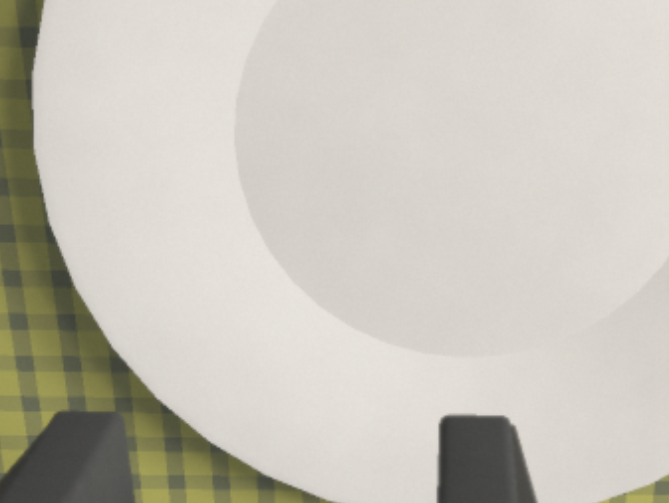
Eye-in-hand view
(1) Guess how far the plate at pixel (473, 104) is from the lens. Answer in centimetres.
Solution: About 26.1 cm.
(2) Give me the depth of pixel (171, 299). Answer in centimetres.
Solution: About 28.2 cm.
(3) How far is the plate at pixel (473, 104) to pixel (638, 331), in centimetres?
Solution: About 8.3 cm.
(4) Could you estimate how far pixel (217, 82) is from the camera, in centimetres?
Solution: About 26.3 cm.
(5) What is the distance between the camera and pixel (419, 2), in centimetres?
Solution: About 25.1 cm.
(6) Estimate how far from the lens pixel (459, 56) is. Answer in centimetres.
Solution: About 25.6 cm.
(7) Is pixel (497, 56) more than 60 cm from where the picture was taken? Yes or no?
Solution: No.
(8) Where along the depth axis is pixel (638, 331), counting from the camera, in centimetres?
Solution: About 28.0 cm.
